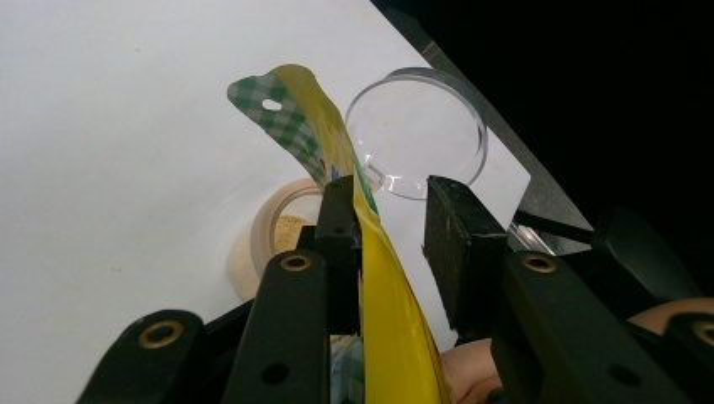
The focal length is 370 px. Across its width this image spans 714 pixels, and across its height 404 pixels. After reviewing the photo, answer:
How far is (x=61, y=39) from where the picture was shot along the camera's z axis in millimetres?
267

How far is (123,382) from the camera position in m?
0.049

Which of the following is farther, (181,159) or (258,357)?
(181,159)

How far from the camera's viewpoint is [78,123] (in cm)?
25.6

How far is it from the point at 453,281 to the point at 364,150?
14.7cm

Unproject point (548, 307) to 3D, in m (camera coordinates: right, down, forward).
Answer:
(0.032, 0.018, 0.061)

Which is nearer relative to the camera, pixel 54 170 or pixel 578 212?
pixel 54 170

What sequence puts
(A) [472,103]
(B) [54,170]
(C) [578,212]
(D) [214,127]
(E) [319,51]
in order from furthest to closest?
(C) [578,212]
(E) [319,51]
(D) [214,127]
(B) [54,170]
(A) [472,103]

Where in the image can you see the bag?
(371, 253)

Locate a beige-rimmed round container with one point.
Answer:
(282, 229)

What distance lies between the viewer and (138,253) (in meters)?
0.249

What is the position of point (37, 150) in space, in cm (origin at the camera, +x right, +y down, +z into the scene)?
(-21.1, -3.4, 24.0)

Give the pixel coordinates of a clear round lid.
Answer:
(416, 130)

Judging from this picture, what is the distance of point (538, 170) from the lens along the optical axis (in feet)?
5.298

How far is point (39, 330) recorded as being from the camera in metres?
0.214

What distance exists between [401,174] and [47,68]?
10.26 inches

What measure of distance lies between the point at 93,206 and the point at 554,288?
11.00 inches

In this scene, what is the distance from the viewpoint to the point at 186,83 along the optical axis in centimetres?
30.2

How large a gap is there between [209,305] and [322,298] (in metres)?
0.228

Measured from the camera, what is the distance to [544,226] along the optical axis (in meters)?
1.417
